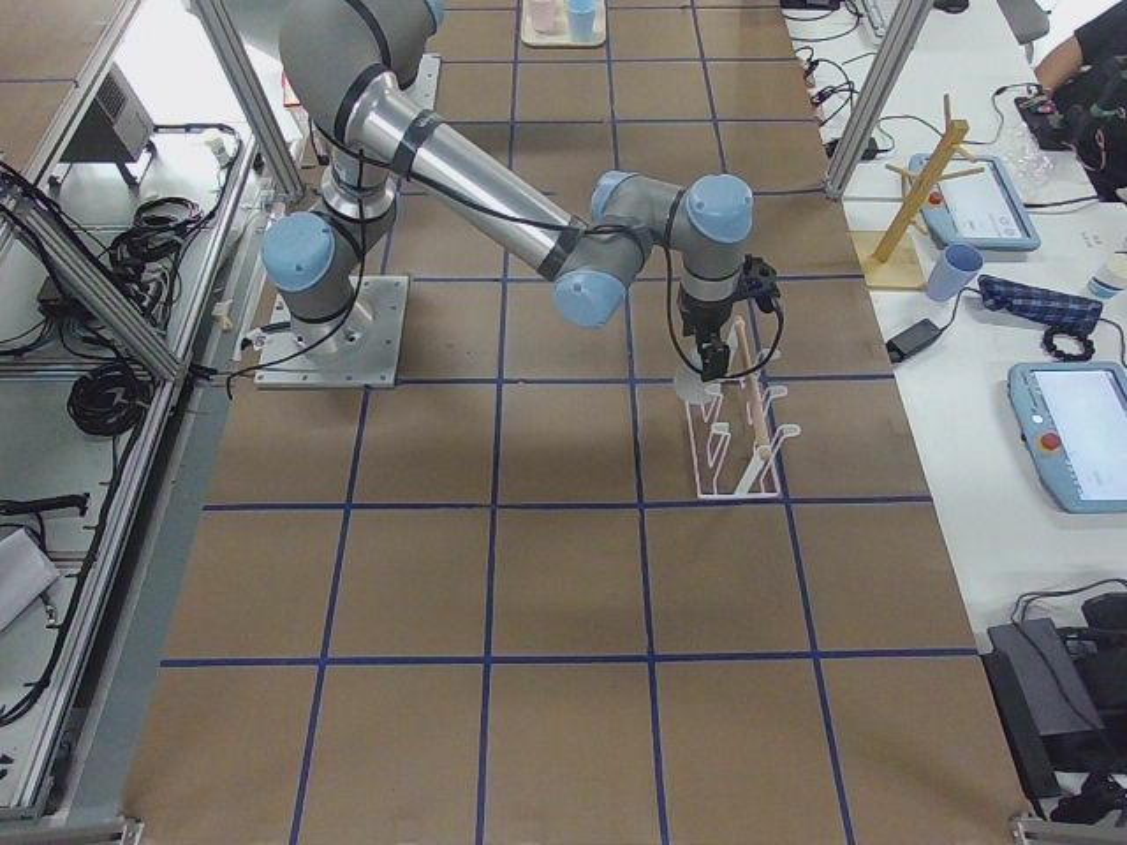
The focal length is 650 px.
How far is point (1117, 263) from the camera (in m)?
1.328
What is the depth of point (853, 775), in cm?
86.7
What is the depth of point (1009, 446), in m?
1.188
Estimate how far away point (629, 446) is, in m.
1.113
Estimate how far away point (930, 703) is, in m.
0.909
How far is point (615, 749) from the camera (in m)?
0.886
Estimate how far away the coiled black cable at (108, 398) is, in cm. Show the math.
Physical span ≈ 21.3 cm
Opposite edges: (95, 433), (122, 364)
Span in pixels = √((122 − 95)² + (433 − 364)²) = 74 px
Distance = focal length × physical span ÷ span in pixels = 650 × 21.3 ÷ 74 = 187.1 cm
